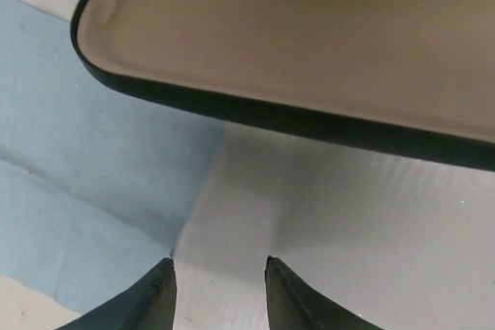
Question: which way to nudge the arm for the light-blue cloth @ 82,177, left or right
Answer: Left.

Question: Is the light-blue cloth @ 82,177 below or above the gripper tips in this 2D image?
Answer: Above.

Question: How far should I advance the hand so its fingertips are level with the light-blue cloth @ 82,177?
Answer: 0.042 meters.

